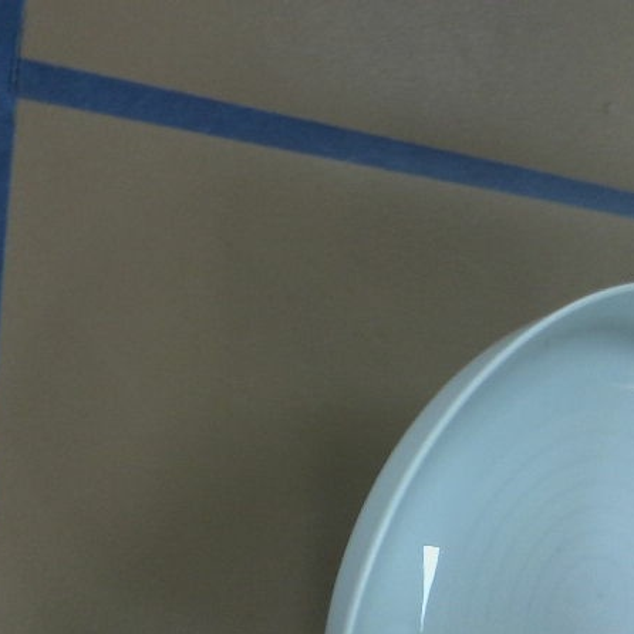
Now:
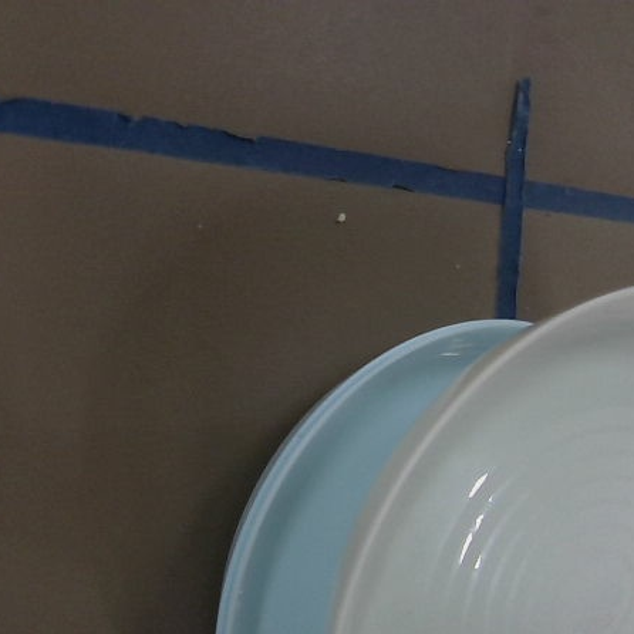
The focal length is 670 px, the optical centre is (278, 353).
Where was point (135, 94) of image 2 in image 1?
out of view
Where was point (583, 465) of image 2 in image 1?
out of view
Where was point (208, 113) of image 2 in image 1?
out of view
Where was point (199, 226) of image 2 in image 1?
out of view
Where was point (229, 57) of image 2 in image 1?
out of view
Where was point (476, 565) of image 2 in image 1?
out of view
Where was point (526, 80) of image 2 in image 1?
out of view
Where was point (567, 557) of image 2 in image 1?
out of view
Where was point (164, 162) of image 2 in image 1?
out of view
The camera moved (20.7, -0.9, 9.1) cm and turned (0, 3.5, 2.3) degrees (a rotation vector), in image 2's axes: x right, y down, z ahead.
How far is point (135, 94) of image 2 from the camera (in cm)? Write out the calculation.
Same point in image 1: out of view, so can't triangulate
Estimated depth ≈ 18.2 cm
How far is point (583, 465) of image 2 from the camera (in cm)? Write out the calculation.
Same point in image 1: out of view, so can't triangulate
Estimated depth ≈ 18.6 cm
